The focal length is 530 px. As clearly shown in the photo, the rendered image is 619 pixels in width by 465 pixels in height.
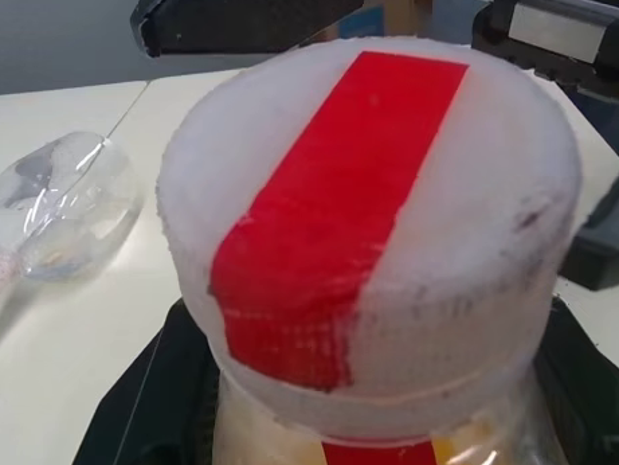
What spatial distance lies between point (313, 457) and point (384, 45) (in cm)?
5.0

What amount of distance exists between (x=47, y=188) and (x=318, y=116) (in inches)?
11.28

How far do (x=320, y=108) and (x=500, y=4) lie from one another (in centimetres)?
7.2

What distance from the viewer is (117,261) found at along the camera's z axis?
31.3 centimetres

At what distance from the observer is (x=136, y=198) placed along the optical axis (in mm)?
359

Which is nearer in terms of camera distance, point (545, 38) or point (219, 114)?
point (219, 114)

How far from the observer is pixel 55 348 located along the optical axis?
0.860ft

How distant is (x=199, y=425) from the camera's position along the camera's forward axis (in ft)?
0.204

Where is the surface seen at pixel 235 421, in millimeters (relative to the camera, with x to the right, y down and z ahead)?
(-9, 23, 63)

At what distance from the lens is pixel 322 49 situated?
0.217 ft

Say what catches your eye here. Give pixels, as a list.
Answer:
- clear wine glass (28,234)

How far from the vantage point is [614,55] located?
102 mm

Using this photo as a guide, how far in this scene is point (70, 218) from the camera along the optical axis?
12.07 inches

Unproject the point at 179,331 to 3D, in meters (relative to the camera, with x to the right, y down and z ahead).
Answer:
(-0.018, 0.014, 0.072)

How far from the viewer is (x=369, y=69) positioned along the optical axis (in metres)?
0.061

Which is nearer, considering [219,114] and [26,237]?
[219,114]

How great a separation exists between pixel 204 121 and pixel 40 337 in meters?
0.253

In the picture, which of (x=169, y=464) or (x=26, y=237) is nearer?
(x=169, y=464)
